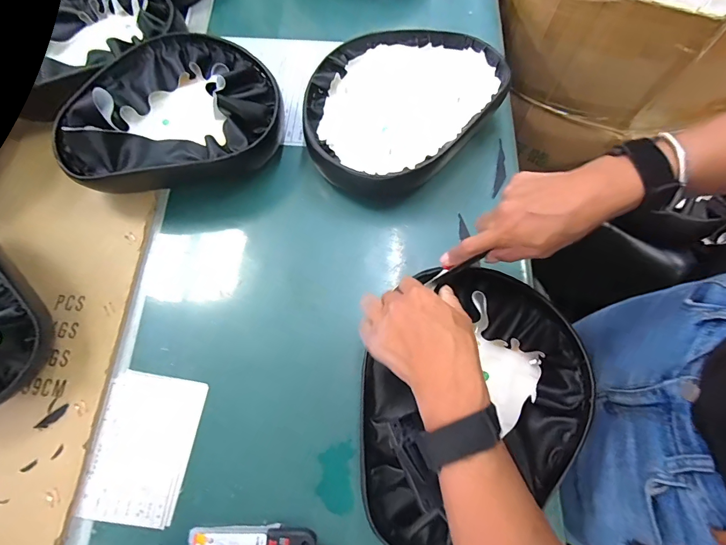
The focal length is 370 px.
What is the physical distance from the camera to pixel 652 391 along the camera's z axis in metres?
0.34

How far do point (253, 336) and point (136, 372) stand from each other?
0.472ft

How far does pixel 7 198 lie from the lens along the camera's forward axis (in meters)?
0.52

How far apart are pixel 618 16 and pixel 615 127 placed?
0.734ft

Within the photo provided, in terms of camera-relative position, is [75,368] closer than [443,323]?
No

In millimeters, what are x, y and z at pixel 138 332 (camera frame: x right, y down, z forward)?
(-275, 74, 458)

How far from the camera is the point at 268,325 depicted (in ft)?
1.54

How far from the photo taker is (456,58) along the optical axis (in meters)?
0.55

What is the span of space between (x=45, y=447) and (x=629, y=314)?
27.74 inches

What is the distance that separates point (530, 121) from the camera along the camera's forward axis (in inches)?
31.96

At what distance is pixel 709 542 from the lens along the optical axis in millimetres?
290

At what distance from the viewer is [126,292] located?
47.3 centimetres

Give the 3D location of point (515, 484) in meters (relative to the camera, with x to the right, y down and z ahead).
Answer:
(0.100, 0.138, 0.243)

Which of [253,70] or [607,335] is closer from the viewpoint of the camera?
[607,335]

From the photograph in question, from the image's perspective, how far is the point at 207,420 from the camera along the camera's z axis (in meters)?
0.43

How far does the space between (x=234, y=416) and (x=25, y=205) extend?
1.378 feet

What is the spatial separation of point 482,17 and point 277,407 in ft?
2.28

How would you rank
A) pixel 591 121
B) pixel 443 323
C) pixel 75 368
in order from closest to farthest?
1. pixel 443 323
2. pixel 75 368
3. pixel 591 121

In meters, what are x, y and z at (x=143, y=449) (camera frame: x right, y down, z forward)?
(-0.250, 0.201, 0.424)

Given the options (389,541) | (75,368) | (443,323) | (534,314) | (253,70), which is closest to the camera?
(443,323)

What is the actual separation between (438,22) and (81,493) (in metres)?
0.85

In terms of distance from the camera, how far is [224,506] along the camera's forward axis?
401mm

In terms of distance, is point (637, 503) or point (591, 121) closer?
point (637, 503)
